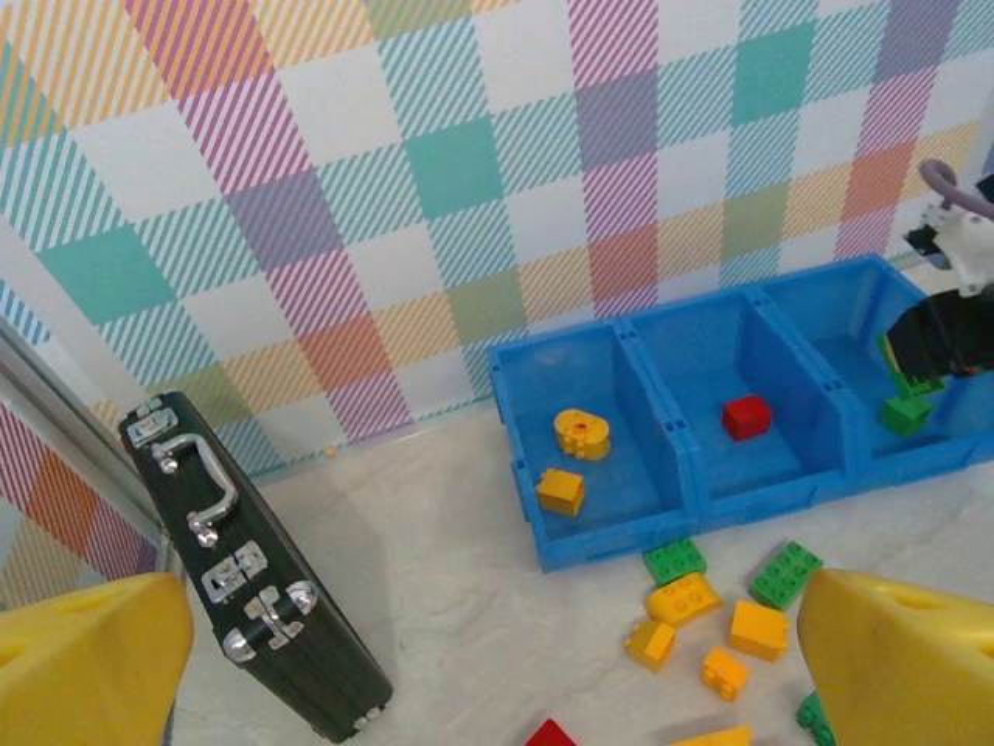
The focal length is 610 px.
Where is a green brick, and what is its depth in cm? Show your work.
Pixel: (674, 560)
Endpoints: (649, 570), (700, 553)
Size in pixels = sqrt((700 - 649)**2 + (570 - 553)**2) = 54 px
Actual size ~ 5.1 cm
Depth = focal length * actual size / size in pixels = 610 * 5.1 / 54 = 57.6 cm
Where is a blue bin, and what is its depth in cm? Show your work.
Pixel: (640, 504)
Endpoints: (568, 331), (621, 552)
Size in pixels = sqrt((621 - 568)**2 + (552 - 331)**2) = 227 px
Actual size ~ 24.5 cm
Depth = focal length * actual size / size in pixels = 610 * 24.5 / 227 = 65.8 cm
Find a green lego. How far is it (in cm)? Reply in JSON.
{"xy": [781, 582], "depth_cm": 53.7}
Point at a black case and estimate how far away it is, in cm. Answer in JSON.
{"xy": [277, 622], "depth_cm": 38.7}
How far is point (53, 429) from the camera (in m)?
0.627
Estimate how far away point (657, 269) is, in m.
0.764
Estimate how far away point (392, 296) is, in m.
0.682
